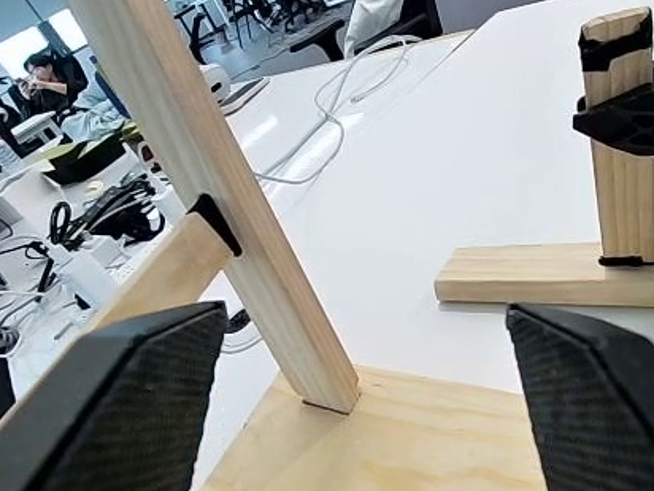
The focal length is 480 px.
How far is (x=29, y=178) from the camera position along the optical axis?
123.9cm

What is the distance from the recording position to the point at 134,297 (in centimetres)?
18.3

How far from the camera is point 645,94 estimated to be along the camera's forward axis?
19.6 centimetres

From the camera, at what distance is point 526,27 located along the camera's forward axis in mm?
630

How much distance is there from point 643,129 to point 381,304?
192 mm

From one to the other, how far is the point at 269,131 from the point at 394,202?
0.43 meters

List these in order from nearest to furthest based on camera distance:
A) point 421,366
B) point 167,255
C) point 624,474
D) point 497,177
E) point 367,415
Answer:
point 624,474 < point 167,255 < point 367,415 < point 421,366 < point 497,177

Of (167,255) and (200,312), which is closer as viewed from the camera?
(200,312)

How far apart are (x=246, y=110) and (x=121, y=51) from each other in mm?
832

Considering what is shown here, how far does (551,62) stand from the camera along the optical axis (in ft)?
1.71

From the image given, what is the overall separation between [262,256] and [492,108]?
1.239 feet

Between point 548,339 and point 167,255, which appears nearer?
point 548,339

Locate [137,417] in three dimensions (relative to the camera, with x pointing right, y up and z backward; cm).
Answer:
(-2.7, -2.4, -6.8)

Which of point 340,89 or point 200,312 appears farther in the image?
point 340,89

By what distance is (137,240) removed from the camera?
701mm

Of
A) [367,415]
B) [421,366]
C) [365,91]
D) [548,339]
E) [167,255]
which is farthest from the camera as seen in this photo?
[365,91]

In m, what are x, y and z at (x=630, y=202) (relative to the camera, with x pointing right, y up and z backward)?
(0.147, 0.021, -0.225)

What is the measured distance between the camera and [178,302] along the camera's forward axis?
0.20 metres

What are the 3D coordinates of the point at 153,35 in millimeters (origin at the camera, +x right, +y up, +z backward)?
(-63, 77, -189)

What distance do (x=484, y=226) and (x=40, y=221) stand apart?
1017mm

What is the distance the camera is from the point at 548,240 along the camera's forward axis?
31.3 cm

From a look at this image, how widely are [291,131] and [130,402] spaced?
2.363 feet

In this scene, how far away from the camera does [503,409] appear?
0.21m
